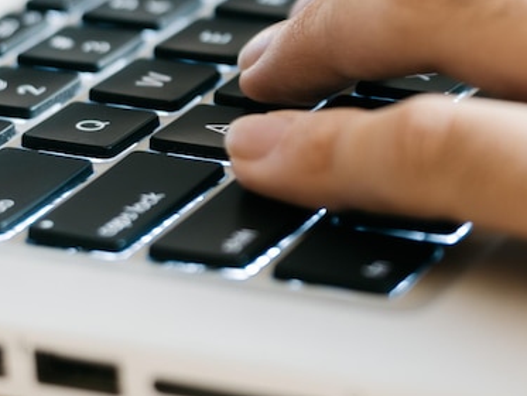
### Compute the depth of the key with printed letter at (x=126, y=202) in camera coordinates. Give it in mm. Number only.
332

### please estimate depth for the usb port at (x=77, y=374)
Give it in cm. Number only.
31.0

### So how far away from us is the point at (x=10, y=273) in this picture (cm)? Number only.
31.9

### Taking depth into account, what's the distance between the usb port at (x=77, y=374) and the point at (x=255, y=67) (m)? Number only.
0.069

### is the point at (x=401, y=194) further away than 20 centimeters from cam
Yes

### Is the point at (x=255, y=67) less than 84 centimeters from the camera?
Yes

